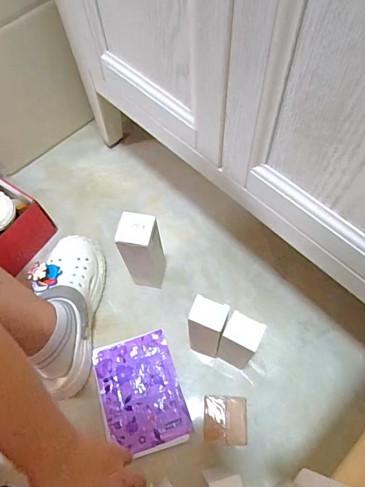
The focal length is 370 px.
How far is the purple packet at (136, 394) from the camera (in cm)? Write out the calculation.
Endpoints: (122, 341), (157, 452)
Real size ≈ 17.9 cm
Size in the image = √((157 - 122)² + (452 - 341)²) = 116 px
Distance from the camera = focal length · real size / size in the image = 370 · 17.9 / 116 = 57.1 cm
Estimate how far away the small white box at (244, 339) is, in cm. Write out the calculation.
Endpoints: (250, 318), (228, 363)
Real size ≈ 7.2 cm
Size in the image = √((250 - 228)² + (363 - 318)²) = 50 px
Distance from the camera = focal length · real size / size in the image = 370 · 7.2 / 50 = 53.3 cm
